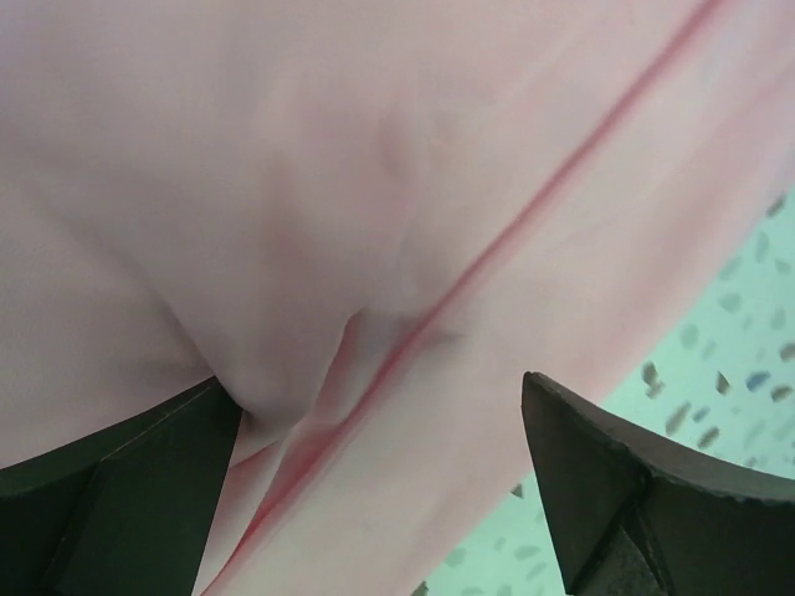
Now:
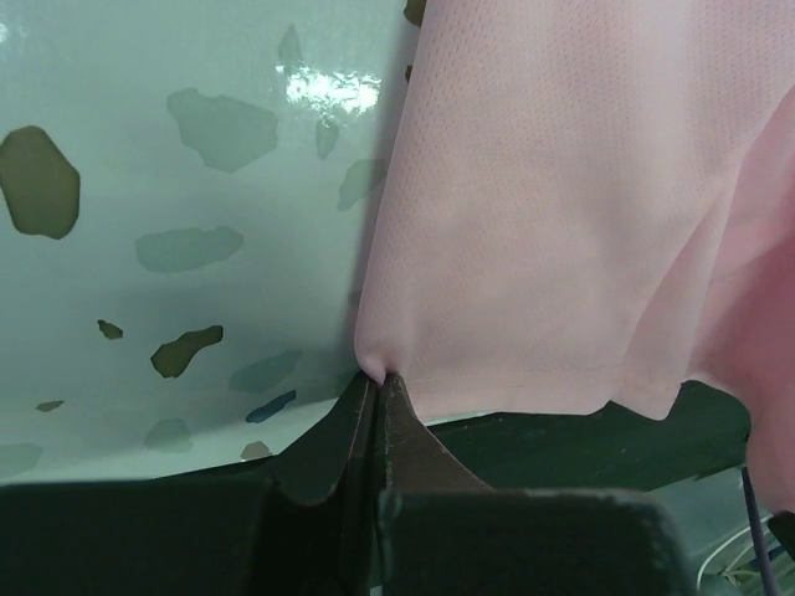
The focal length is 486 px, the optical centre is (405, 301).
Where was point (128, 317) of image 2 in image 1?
out of view
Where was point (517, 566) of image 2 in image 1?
on the gripper
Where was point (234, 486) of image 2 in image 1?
on the gripper
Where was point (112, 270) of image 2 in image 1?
out of view
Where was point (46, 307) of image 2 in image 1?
out of view
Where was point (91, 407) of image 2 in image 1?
out of view
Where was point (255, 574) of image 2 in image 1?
on the gripper
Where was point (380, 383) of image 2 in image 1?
on the gripper
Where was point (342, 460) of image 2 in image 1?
on the gripper
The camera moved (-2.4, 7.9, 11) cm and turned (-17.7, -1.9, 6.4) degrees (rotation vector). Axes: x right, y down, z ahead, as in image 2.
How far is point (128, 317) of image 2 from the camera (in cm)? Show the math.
Same point in image 1: out of view, so can't triangulate
Depth by eye ≈ 10.5 cm
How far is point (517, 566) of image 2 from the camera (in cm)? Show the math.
Same point in image 1: it moves with the camera, so can't triangulate
Depth by eye ≈ 3.0 cm
